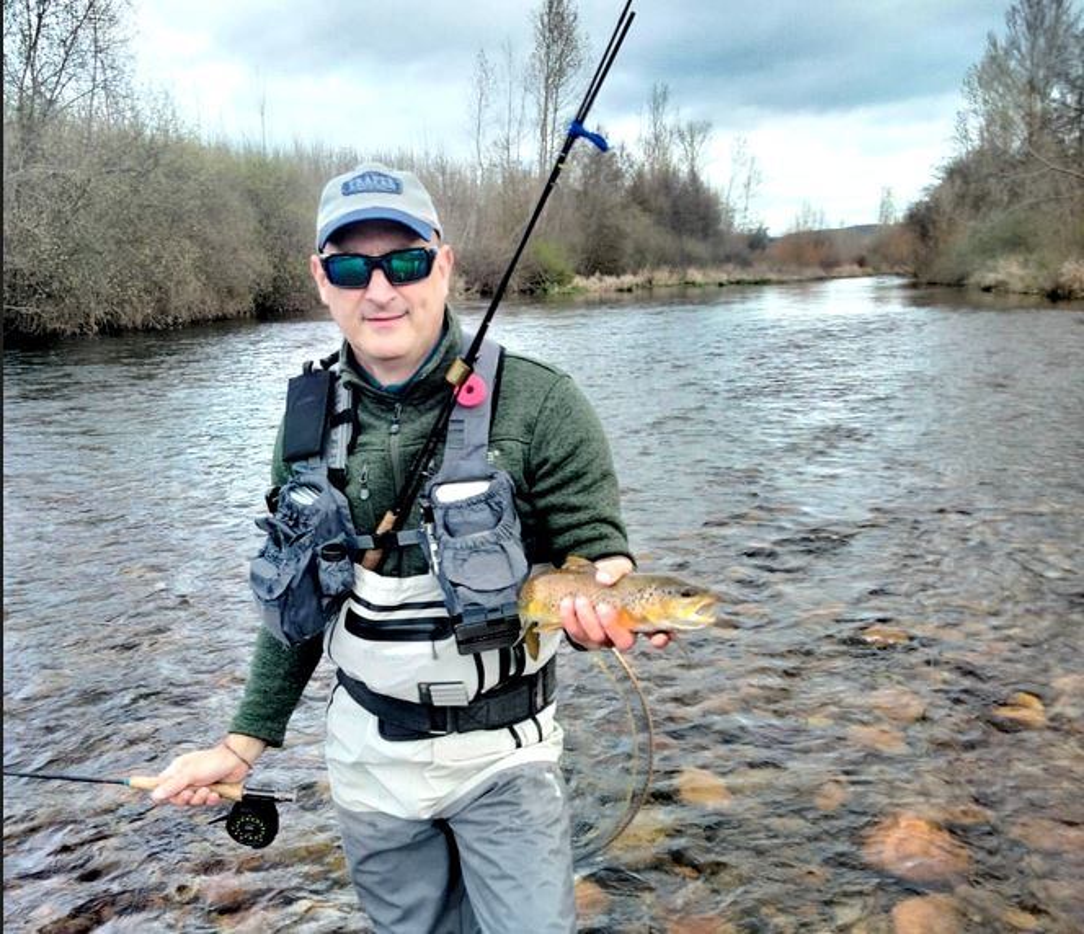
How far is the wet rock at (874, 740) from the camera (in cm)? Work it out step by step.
Opposite edges: (849, 728), (908, 748)
Physical size ≈ 26.0 cm
Size in pixels = √((908 − 849)² + (748 − 728)²) = 62 px
Focal length ≈ 1000 px
Depth = focal length × physical size / size in pixels = 1000 × 26.0 / 62 = 419.4 cm
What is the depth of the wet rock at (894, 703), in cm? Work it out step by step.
Opposite edges: (869, 701), (925, 708)
Physical size ≈ 25.8 cm
Size in pixels = √((925 − 869)² + (708 − 701)²) = 56 px
Depth = focal length × physical size / size in pixels = 1000 × 25.8 / 56 = 460.7 cm
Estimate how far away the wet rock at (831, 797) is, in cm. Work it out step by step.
Opposite edges: (813, 795), (848, 795)
Physical size ≈ 13.3 cm
Size in pixels = 848 − 813 = 35 px
Depth = focal length × physical size / size in pixels = 1000 × 13.3 / 35 = 380.0 cm
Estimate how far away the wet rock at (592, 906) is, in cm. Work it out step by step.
Opposite edges: (590, 879), (590, 926)
Physical size ≈ 15.8 cm
Size in pixels = 926 − 879 = 47 px
Depth = focal length × physical size / size in pixels = 1000 × 15.8 / 47 = 336.2 cm
